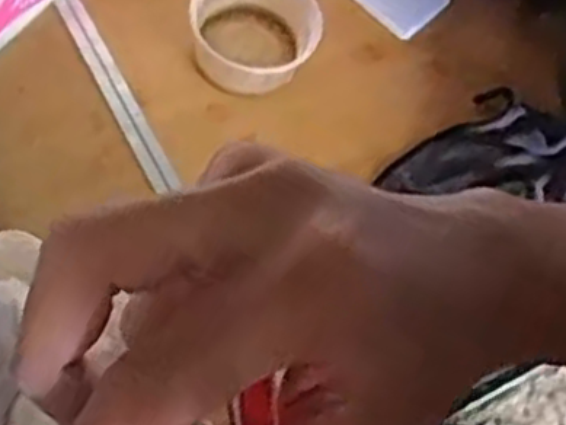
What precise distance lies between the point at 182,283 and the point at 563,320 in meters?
0.147

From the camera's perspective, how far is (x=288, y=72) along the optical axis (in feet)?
2.681

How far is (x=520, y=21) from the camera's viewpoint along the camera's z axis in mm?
917

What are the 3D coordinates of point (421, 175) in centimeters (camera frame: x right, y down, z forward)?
(12.3, -3.4, 86.6)

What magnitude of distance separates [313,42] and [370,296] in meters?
0.624

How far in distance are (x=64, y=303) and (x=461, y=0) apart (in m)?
0.787

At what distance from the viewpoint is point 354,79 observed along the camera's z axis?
2.874ft

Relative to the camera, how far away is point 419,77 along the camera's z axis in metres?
0.887

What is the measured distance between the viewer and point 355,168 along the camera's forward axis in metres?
0.880

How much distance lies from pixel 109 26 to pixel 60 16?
47mm

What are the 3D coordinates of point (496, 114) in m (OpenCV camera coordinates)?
(0.187, -0.087, 0.853)

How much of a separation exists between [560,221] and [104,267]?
0.157 metres

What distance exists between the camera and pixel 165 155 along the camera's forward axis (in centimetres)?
81.2

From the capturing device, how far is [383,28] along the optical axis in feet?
2.948

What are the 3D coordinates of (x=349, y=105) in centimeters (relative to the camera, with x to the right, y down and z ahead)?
(6.1, -9.9, 87.8)

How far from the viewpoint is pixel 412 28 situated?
3.000 ft

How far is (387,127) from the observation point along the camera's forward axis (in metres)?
0.881

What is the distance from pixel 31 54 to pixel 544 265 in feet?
2.116
